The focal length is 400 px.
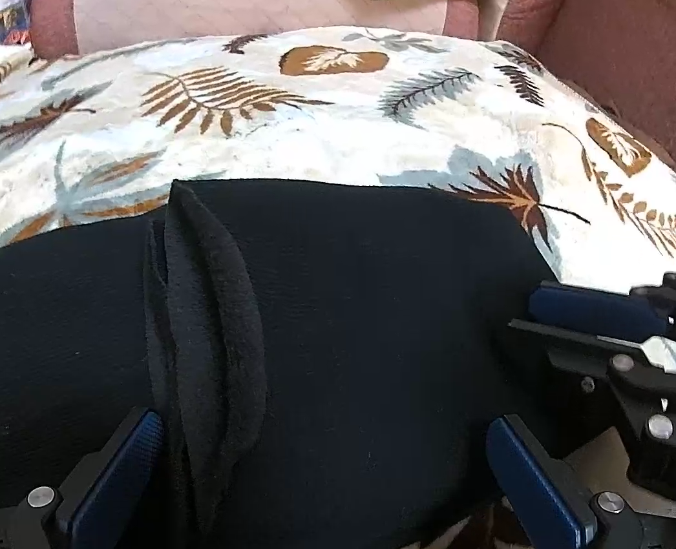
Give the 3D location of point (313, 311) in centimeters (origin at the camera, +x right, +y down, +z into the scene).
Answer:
(-0.7, 1.1, 11.7)

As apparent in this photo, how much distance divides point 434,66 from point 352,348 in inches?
16.82

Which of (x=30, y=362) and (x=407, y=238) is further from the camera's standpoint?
(x=407, y=238)

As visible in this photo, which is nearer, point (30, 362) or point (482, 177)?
point (30, 362)

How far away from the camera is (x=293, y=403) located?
10.2 cm

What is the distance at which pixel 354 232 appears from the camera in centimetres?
13.6

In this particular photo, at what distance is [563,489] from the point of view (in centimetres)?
6.8

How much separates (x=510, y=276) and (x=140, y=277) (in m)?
0.141

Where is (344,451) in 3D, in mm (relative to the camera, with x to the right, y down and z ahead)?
(2, 47, 99)

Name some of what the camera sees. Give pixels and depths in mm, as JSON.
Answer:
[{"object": "pants", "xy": [363, 354], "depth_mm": 115}]

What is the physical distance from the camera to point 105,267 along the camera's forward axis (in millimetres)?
126

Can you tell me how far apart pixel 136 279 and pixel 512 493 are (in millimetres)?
134

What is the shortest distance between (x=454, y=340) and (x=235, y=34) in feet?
1.960

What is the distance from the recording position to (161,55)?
0.383m

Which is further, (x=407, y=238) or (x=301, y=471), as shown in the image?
(x=407, y=238)

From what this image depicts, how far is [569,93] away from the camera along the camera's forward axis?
1.733 feet

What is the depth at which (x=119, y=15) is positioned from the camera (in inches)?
17.45

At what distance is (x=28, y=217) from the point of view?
168 mm
